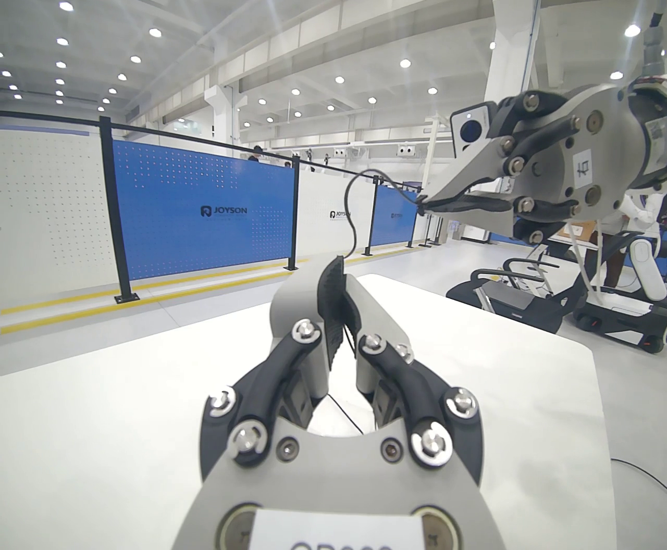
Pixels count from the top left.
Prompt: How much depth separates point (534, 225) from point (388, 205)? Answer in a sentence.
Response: In this image, point (388, 205) is behind point (534, 225) by roughly 3.51 m.

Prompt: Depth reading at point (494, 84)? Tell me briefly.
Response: The camera depth at point (494, 84) is 3.93 m.

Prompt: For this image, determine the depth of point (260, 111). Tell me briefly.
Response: Judging by eye, point (260, 111) is 5.85 m from the camera.

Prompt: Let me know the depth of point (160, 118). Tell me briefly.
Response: Measured from the camera, point (160, 118) is 5.51 m away.

